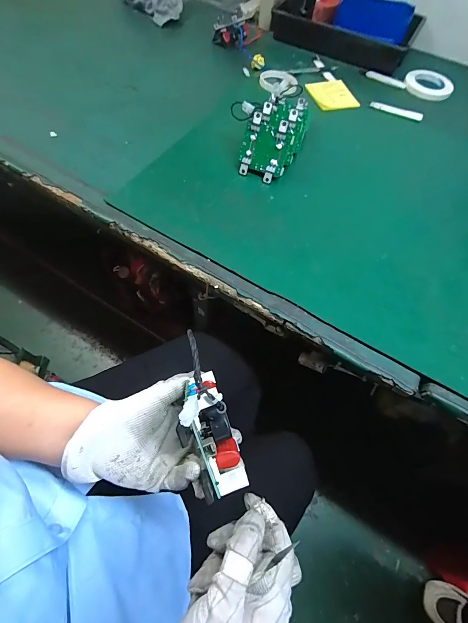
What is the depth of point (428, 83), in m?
0.742
